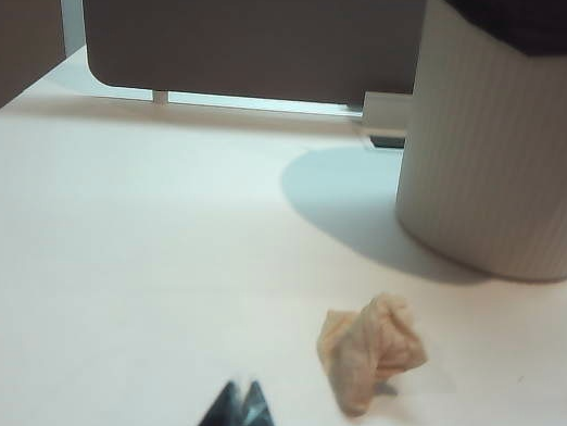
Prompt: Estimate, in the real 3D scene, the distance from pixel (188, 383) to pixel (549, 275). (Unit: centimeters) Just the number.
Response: 32

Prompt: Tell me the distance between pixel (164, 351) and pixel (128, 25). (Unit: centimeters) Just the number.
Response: 55

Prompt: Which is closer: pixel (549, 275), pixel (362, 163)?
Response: pixel (549, 275)

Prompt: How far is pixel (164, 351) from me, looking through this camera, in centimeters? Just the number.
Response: 32

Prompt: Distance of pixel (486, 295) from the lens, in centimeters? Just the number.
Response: 41

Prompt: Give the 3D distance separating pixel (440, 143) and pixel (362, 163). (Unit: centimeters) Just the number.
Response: 22

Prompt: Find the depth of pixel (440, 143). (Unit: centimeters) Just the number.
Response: 42

